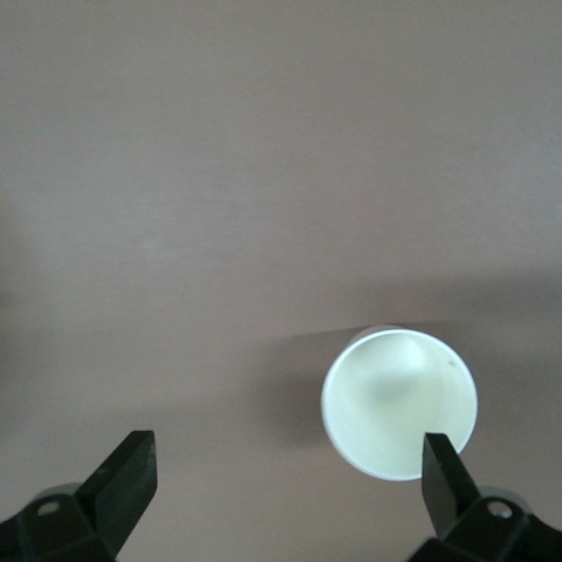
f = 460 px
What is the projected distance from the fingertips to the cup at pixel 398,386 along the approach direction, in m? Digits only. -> 0.140
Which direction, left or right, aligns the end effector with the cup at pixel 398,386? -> right
